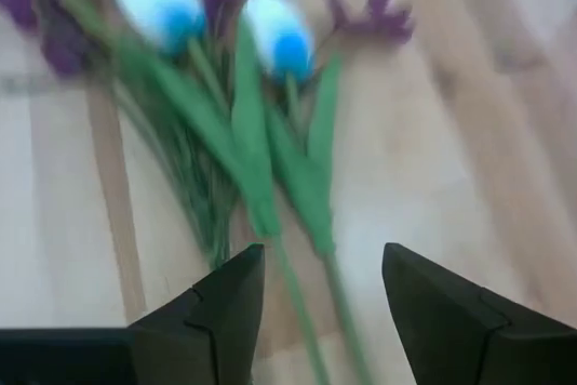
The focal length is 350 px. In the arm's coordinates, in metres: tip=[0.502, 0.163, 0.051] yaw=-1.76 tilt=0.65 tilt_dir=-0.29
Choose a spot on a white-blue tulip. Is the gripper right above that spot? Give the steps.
White-blue tulip: at (282, 34)
Where the gripper would land: (303, 271)
Error right in the picture ≈ -0.012 m
Error up in the picture ≈ 0.108 m
Picture right, in the arm's axes = (cos(yaw), sin(yaw)) = (cos(-1.76), sin(-1.76)) = (-0.188, -0.982)
Picture up, in the arm's axes = (-sin(yaw), cos(yaw)) = (0.982, -0.188)
Move = error right × picture right + error up × picture up = -0.012 × (-0.188, -0.982) + 0.108 × (0.982, -0.188) = (0.108, -0.009) m
Target = tip + move = (0.502, 0.163) + (0.108, -0.009) = (0.610, 0.154) m
Length of the move = √(0.108² + (-0.009)²) = 0.108 m
Lined up (within 0.02 m)? 0.108 ≥ 0.02, so no
